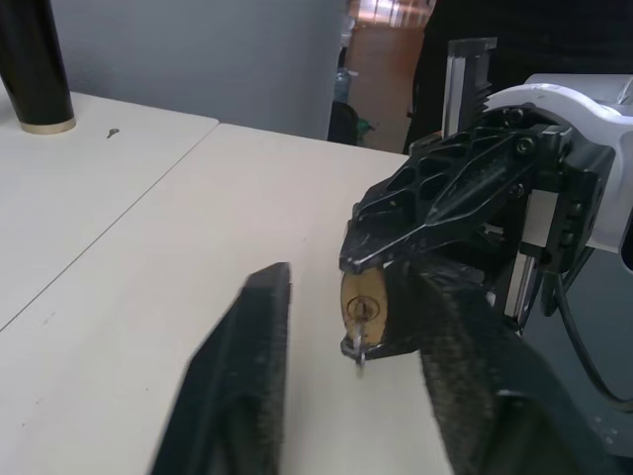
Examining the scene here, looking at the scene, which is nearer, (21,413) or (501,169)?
(501,169)

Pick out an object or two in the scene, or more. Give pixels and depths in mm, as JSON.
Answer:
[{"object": "brass padlock", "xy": [363, 302], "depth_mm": 94}, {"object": "key", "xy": [358, 344], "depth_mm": 98}]

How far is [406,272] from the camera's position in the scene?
0.087 meters

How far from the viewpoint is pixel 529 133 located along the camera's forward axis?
114 millimetres

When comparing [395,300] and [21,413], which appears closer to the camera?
[395,300]

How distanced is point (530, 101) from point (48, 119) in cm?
55.5

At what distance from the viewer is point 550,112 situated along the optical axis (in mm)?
130

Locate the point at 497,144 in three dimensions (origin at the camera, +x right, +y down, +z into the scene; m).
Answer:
(0.053, -0.027, 0.113)

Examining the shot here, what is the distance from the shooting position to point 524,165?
113 millimetres

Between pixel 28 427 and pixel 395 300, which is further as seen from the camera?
pixel 28 427

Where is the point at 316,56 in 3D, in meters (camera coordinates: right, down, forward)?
(-0.001, -0.418, 0.889)

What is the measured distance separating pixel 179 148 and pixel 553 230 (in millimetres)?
469

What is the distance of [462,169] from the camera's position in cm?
10.5

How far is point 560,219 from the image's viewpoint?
118 millimetres

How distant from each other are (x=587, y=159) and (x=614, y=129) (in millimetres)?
21

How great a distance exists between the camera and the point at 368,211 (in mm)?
98

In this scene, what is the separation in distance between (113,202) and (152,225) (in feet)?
0.196

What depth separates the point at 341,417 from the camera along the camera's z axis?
24.1 centimetres
